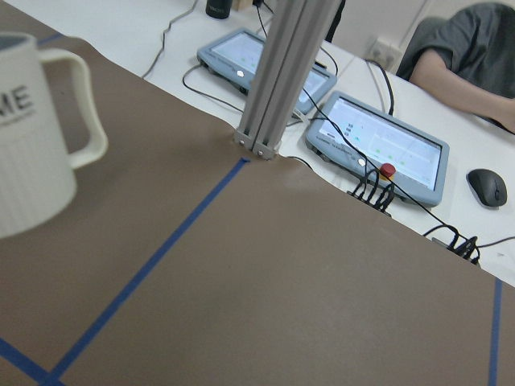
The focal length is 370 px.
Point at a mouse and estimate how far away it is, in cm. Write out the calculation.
Position in the image: (486, 186)
Opposite edges: (478, 169), (499, 207)
Size in the image = √((499 - 478)² + (207 - 169)²) = 43 px
Actual size ≈ 9.6 cm
Depth = focal length · actual size / size in the image = 370 · 9.6 / 43 = 82.6 cm
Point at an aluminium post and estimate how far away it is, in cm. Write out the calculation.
Position in the image: (278, 80)
Opposite edges: (258, 62), (305, 81)
Size in the image = √((305 - 258)² + (81 - 62)²) = 51 px
Actual size ≈ 6.4 cm
Depth = focal length · actual size / size in the image = 370 · 6.4 / 51 = 46.4 cm
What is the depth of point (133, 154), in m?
0.503
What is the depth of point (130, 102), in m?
0.570
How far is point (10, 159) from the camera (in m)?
0.225
